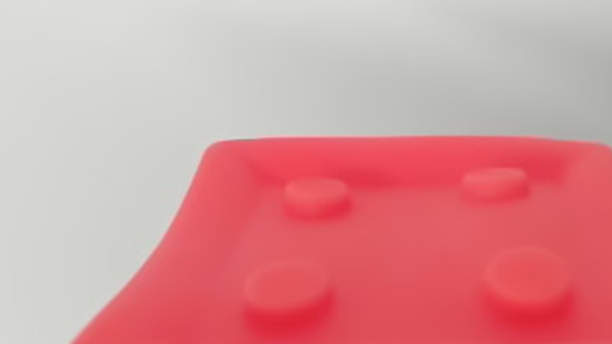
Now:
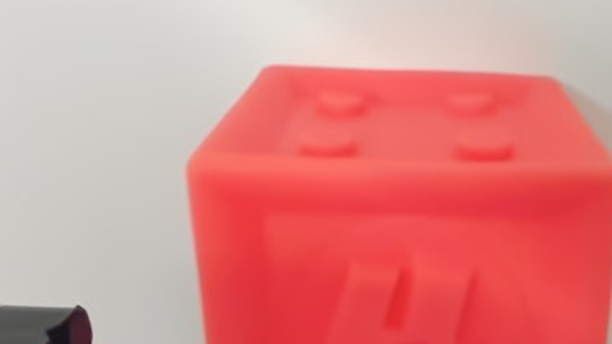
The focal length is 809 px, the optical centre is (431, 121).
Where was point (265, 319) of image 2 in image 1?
out of view
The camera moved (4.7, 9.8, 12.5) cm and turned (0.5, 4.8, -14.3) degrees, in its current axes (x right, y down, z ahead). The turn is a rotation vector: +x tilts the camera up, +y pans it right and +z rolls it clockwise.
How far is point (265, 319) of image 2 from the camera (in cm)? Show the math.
Match in image 1: out of view, so can't triangulate
Depth ≈ 10.6 cm
